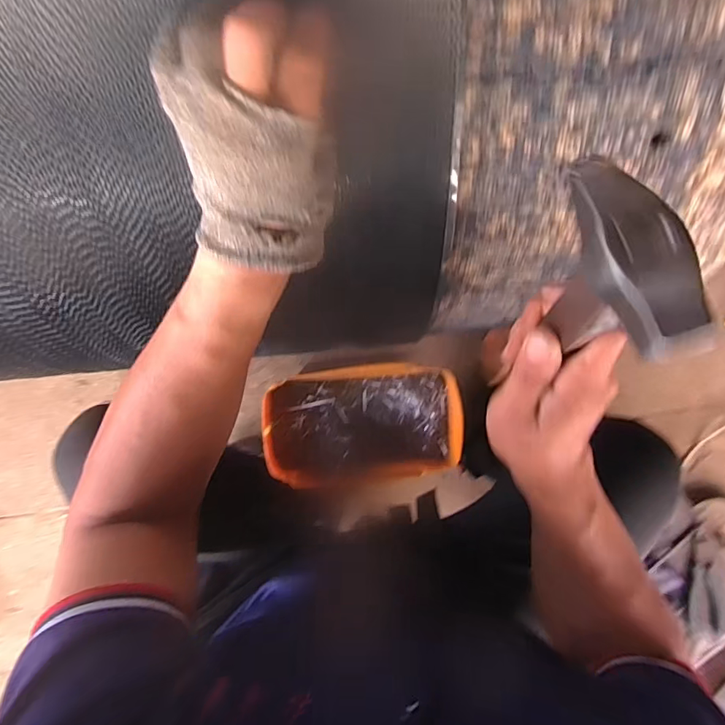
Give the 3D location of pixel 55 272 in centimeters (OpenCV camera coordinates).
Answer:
(-23.0, -6.7, 35.4)

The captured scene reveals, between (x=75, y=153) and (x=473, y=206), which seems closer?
(x=75, y=153)

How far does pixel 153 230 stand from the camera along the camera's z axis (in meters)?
0.339

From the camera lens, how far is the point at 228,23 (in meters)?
0.217

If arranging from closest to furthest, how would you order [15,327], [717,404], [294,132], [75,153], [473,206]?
[294,132] → [75,153] → [473,206] → [15,327] → [717,404]

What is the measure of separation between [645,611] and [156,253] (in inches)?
17.71

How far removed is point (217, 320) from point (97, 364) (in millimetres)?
239

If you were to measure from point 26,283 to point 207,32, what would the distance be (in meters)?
0.246

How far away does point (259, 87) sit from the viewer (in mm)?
232

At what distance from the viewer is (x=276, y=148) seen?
23.9 cm

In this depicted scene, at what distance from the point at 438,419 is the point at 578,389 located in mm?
275

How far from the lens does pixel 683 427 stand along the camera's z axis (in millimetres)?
934

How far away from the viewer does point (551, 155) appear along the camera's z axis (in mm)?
331

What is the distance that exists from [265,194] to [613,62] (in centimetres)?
23.8

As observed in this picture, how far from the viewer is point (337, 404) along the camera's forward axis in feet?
1.745

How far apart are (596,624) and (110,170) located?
48.4 centimetres

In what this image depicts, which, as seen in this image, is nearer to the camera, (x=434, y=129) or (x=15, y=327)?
(x=434, y=129)

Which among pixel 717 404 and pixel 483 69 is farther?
pixel 717 404

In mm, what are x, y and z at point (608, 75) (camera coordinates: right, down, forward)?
(158, -185, 304)

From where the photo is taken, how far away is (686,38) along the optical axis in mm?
296

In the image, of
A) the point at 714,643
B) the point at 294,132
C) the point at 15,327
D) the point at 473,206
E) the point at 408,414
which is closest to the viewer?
the point at 294,132

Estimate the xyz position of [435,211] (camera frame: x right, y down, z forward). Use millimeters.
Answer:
(54, -112, 350)

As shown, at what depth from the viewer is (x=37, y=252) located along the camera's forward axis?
341 mm
